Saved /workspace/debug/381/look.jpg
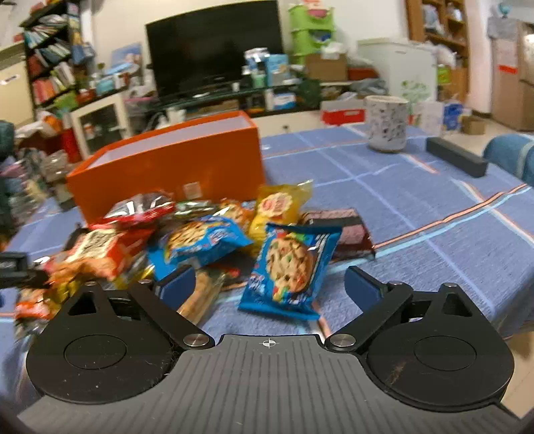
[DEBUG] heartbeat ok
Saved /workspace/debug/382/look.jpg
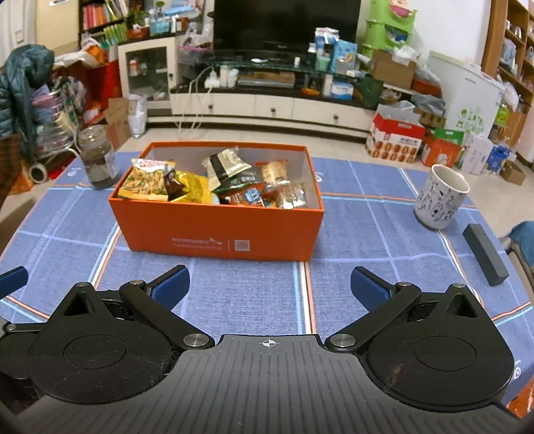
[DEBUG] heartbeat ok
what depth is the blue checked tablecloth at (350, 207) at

About 47.3 cm

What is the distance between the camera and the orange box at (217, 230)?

About 31.6 cm

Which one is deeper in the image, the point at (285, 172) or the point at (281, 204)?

The point at (285, 172)

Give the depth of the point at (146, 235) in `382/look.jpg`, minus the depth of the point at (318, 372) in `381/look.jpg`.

27.9 cm

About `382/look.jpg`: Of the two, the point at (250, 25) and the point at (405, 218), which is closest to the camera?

The point at (405, 218)

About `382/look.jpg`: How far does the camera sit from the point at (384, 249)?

About 39.5 cm

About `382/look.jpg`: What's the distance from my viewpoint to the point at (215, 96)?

About 144.7 cm

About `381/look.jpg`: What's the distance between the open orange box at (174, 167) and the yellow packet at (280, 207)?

About 15.1 cm

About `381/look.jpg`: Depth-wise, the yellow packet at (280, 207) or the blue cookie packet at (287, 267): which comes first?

The blue cookie packet

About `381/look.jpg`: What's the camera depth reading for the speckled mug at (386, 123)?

About 42.6 cm

